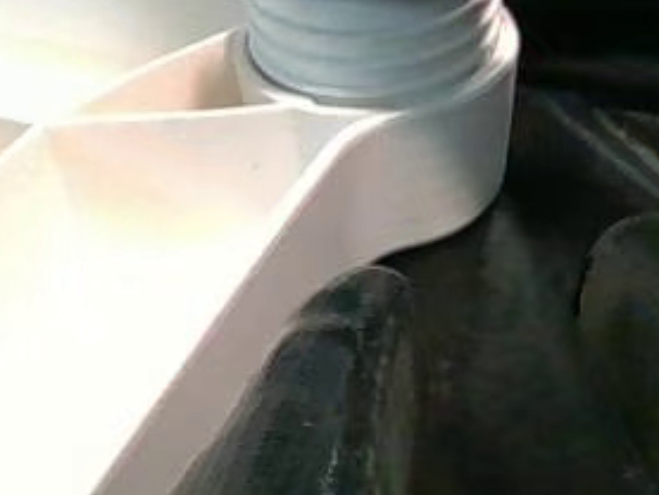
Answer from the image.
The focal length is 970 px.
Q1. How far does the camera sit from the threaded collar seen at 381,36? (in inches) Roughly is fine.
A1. Maybe 6 inches.

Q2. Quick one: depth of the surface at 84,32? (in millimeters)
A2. Estimated at 197 millimeters.

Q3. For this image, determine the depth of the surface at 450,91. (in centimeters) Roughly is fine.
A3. Its depth is about 15 centimeters.

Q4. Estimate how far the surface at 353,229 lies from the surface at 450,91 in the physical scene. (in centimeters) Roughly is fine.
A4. Looks like 3 centimeters.

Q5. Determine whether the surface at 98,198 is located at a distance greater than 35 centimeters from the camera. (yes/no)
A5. No

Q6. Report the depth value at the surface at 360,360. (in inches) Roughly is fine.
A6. About 3 inches.

